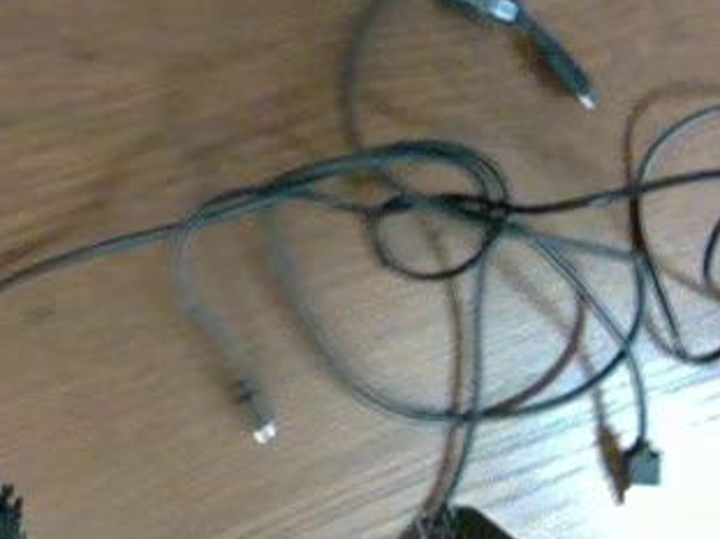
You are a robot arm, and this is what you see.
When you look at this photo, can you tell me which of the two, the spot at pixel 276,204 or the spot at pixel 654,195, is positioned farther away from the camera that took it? The spot at pixel 654,195.
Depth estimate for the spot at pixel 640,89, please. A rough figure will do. About 14 inches.
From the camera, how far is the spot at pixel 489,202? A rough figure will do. About 13 inches.
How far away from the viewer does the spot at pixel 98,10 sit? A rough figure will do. About 11 inches.
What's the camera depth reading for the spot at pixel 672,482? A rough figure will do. About 15 inches.
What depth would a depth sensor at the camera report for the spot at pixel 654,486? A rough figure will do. About 14 inches.
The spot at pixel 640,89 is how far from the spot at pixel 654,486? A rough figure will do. About 7 inches.
